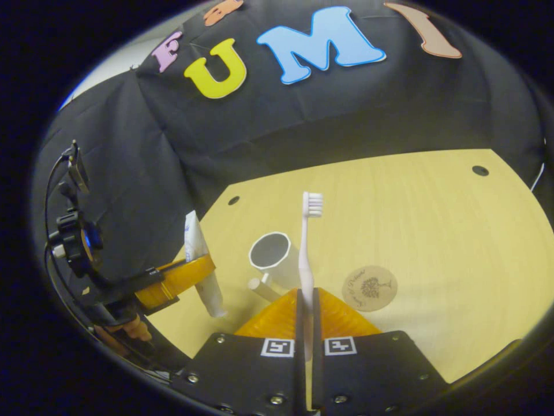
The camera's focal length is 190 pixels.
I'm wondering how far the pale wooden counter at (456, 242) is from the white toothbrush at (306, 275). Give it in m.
I get 0.307 metres.
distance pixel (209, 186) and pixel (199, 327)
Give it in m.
That's roughly 0.909 metres.
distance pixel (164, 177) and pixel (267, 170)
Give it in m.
That's roughly 0.604 metres.
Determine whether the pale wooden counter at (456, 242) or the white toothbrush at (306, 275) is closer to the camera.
The white toothbrush is in front.
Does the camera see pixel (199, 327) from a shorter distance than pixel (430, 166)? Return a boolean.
true
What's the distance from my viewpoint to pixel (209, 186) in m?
Roughly 1.081 metres.
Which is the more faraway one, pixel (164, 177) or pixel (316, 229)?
Pixel (164, 177).
